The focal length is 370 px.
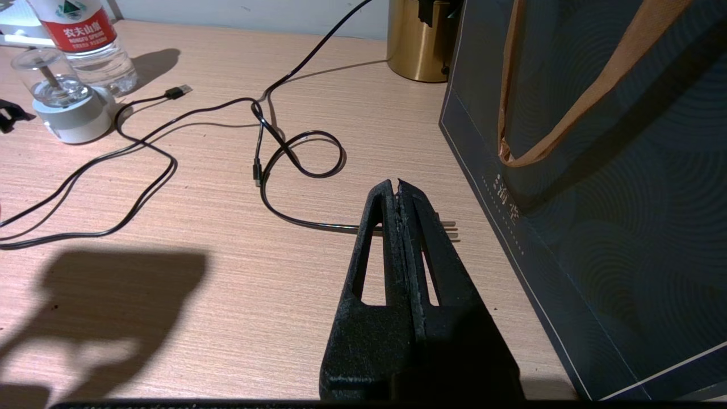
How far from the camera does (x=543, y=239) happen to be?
10.15 inches

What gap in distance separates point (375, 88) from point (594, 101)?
1.174ft

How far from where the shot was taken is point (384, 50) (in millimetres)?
549

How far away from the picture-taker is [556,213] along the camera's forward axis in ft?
0.784

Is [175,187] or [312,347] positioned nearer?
[312,347]

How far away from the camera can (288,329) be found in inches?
10.64

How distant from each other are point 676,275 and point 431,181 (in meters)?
0.229

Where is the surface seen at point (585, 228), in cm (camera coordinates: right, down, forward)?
(13.0, 1.3, 21.5)

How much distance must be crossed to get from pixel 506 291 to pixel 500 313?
0.069ft

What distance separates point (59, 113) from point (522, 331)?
487 millimetres

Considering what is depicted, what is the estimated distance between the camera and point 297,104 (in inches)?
18.11

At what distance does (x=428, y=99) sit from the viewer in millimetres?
467

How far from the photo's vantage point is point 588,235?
213 millimetres

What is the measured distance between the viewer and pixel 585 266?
220mm

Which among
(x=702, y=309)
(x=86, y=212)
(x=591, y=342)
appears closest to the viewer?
(x=702, y=309)

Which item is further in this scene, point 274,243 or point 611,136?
point 274,243

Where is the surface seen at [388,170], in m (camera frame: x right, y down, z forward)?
(0.024, -0.037, 0.383)
